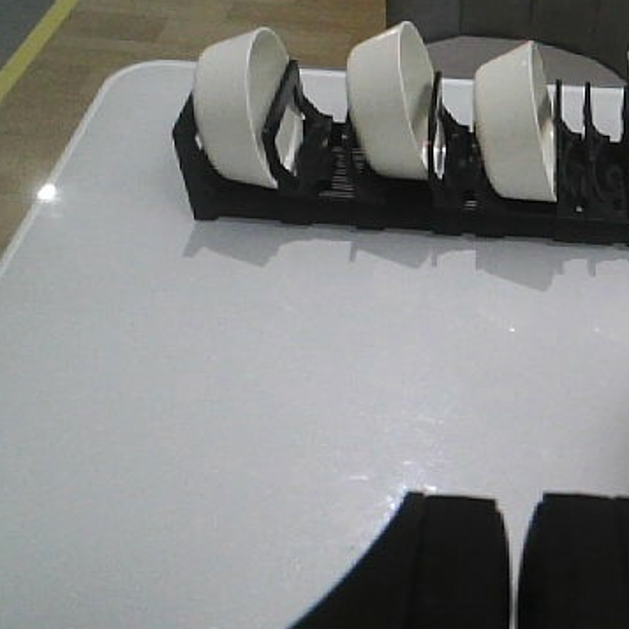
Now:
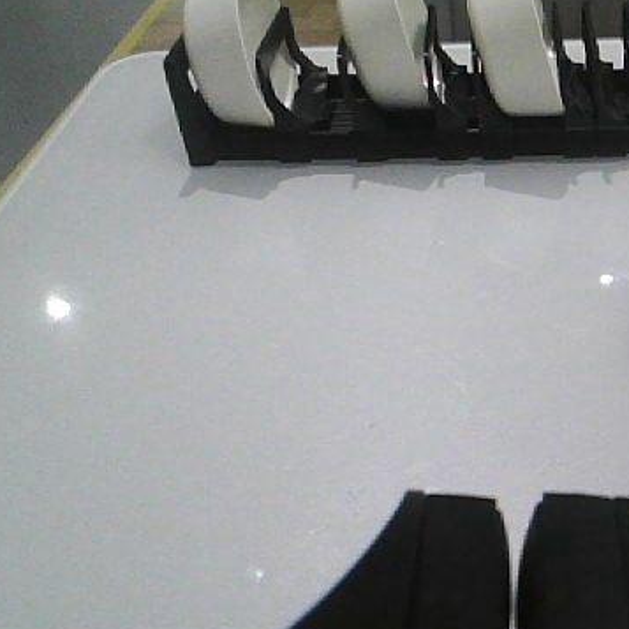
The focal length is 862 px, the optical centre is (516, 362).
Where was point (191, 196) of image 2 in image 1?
[194, 256]
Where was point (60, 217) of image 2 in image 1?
[68, 271]
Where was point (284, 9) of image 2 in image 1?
[293, 61]
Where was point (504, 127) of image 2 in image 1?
[498, 209]
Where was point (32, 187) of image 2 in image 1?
[40, 231]
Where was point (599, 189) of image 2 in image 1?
[583, 280]
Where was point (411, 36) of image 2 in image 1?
[413, 108]
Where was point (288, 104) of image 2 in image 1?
[290, 165]
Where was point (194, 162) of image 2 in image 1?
[198, 216]
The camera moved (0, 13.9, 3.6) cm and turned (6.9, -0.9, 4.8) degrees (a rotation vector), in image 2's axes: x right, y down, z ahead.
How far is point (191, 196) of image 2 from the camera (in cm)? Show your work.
Match in image 1: (194, 256)
Lens distortion: small
Corrected for the turn = (194, 256) rotated by (-6.9, 0.9, -4.8) degrees = (208, 387)
Shift in y = 387 - 196 = 191 px
Pixels from centre = 387 - 362 = 25 px
Depth = (focal length × move down - pixels from centre × move ahead) / shift = (862 × 13.9 - 25 × 3.6) / 191 = (11981.8 - 90) / 191 = 11891.8 / 191 = 62.3 cm
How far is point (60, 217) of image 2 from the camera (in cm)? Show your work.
Match in image 1: (68, 271)
Lens distortion: small
Corrected for the turn = (68, 271) rotated by (-6.9, 0.9, -4.8) degrees = (85, 412)
Shift in y = 412 - 217 = 195 px
Pixels from centre = 412 - 362 = 50 px
Depth = (focal length × move down - pixels from centre × move ahead) / shift = (862 × 13.9 - 50 × 3.6) / 195 = (11981.8 - 180) / 195 = 11801.8 / 195 = 60.5 cm
